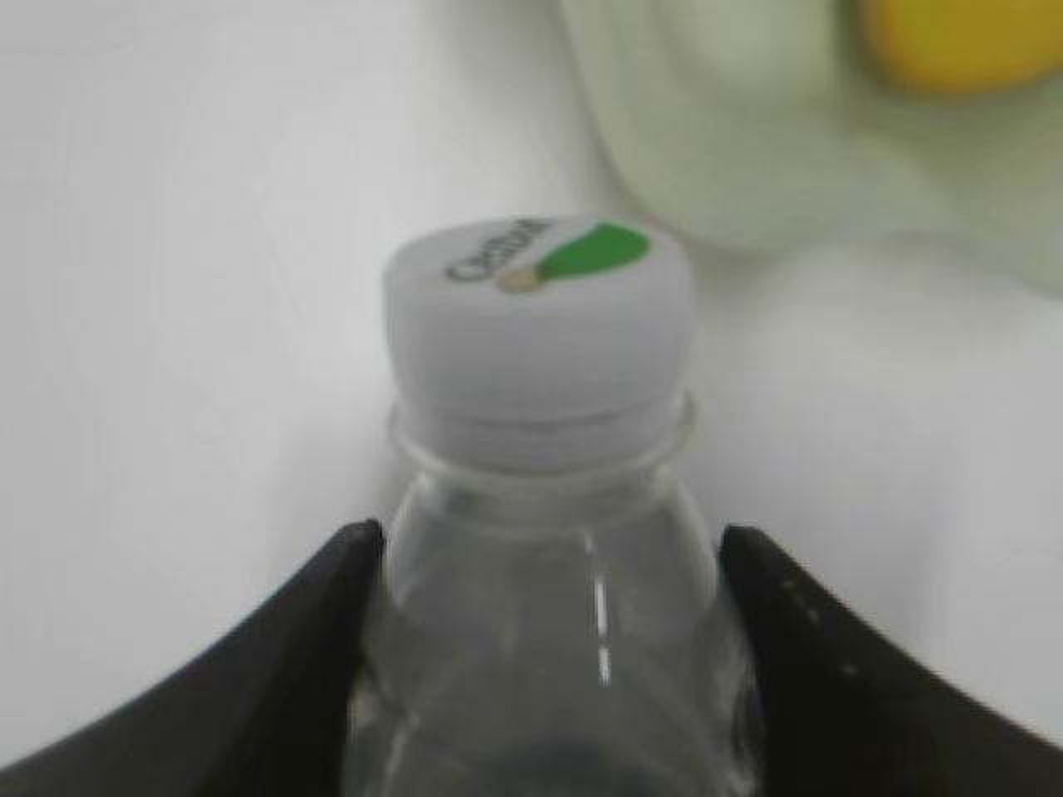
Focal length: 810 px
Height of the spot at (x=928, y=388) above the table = 0 millimetres
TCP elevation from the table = 56 millimetres
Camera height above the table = 172 millimetres
